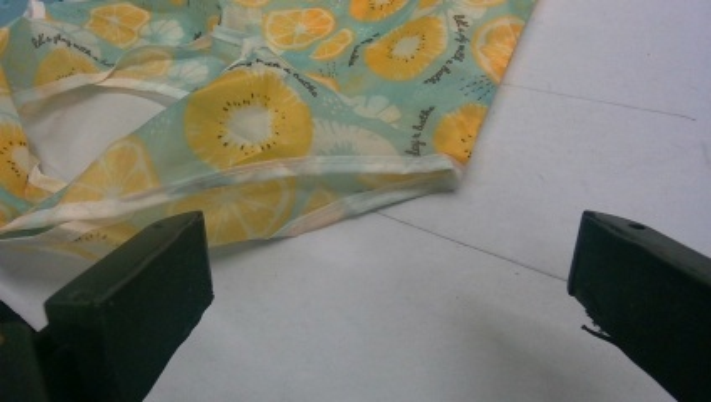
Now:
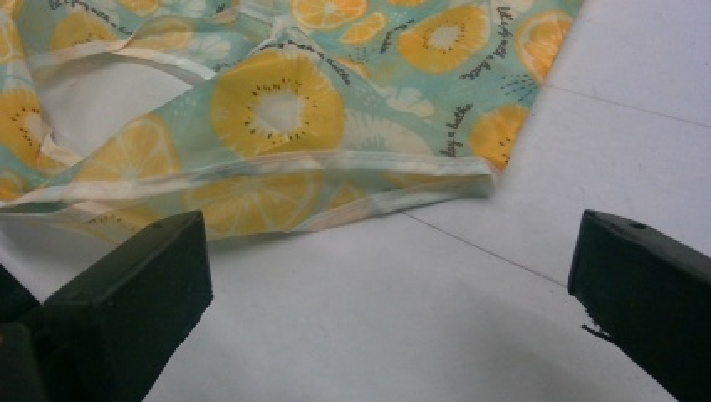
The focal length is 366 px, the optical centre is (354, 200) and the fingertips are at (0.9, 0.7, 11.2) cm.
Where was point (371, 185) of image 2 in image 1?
[343, 188]
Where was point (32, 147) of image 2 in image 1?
[20, 178]
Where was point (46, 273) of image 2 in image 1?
[36, 298]
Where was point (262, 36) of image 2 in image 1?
[235, 57]
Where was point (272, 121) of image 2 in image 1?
[244, 134]
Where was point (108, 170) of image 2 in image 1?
[91, 190]
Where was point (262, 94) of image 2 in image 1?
[232, 109]
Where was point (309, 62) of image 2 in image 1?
[276, 78]
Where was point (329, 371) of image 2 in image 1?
[313, 366]
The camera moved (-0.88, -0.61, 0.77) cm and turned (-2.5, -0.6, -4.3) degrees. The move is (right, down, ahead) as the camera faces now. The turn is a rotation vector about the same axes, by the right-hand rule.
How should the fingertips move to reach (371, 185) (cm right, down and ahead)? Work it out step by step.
Match in image 1: (343, 188)
Lens distortion: small
With the camera's turn undone = (343, 188) rotated by (2.5, 0.6, 4.3) degrees = (348, 171)
Shift in x = 348 − 371 = -23 px
Pixels from centre = 348 − 354 = -6 px
Depth = (focal length × move right − pixels from centre × move ahead) ÷ shift = (366 × (-0.88) − (-6) × 0.77) ÷ (-23) = (-322.08 − (-4.62)) ÷ (-23) = -317.46 ÷ (-23) = 13.8 cm
Right of the camera = (x − centre x) × depth ÷ focal length = (371 − 354) × 13.8 ÷ 366 = 0.6 cm
Down from the camera = (y − centre y) × depth ÷ focal length = (185 − 200) × 13.8 ÷ 366 = -0.6 cm
From the fingertips = (right, down, depth) − fingertips = (0.6, -0.6, 13.8) − (0.9, 0.7, 11.2) = (-0.3, -1.3, 2.6) cm
Between the fingers? no
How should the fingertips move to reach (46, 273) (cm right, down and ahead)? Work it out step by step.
Match in image 1: (36, 298)
Lens distortion: small
With the camera's turn undone = (36, 298) rotated by (2.5, 0.6, 4.3) degrees = (40, 257)
Shift in y = 257 − 273 = -16 px
Pixels from centre = 257 − 200 = 57 px
Depth = (focal length × move down − pixels from centre × move ahead) ÷ shift = (366 × (-0.61) − 57 × 0.77) ÷ (-16) = (-223.26 − 43.89) ÷ (-16) = -267.15 ÷ (-16) = 16.7 cm
Right of the camera ≈ -14.3 cm
Down from the camera ≈ 3.4 cm
From the fingertips = (right, down, depth) − fingertips = (-14.3, 3.4, 16.7) − (0.9, 0.7, 11.2) = (-15.2, 2.7, 5.5) cm
Between the fingers? no
